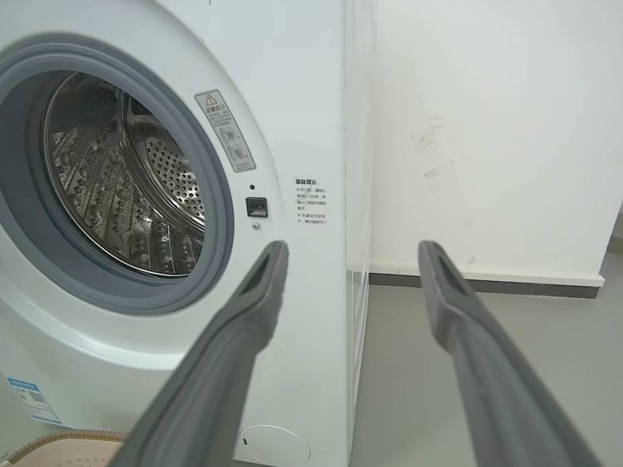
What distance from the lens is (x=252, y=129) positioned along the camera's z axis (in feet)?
1.083

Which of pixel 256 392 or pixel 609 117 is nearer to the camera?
pixel 256 392

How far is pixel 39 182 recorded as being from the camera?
509 mm

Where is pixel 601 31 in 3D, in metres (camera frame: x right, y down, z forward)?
(0.639, -0.451, 0.645)

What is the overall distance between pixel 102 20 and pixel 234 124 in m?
0.151

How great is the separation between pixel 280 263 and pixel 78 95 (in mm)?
670

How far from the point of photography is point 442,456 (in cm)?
55.5

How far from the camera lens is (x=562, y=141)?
0.753 meters

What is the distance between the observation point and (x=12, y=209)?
46.1 cm

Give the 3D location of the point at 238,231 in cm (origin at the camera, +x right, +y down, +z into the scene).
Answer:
(-8.2, -0.3, 38.6)

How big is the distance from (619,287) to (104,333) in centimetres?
133.1

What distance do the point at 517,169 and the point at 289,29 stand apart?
76.9cm

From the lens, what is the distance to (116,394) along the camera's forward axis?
0.548 meters

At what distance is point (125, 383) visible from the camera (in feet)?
1.730

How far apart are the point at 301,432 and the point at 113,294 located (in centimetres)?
33.3

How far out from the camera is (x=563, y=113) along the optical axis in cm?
72.9

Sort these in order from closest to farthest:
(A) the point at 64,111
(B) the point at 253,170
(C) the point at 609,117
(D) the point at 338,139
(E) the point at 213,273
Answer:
(D) the point at 338,139
(B) the point at 253,170
(E) the point at 213,273
(A) the point at 64,111
(C) the point at 609,117

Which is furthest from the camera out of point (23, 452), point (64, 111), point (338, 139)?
point (64, 111)

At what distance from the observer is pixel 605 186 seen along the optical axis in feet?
2.512

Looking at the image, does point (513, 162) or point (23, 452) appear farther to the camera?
point (513, 162)

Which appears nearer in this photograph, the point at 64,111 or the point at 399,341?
the point at 64,111

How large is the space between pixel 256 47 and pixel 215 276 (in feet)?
0.854

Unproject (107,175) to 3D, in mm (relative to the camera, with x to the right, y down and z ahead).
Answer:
(-433, -124, 747)
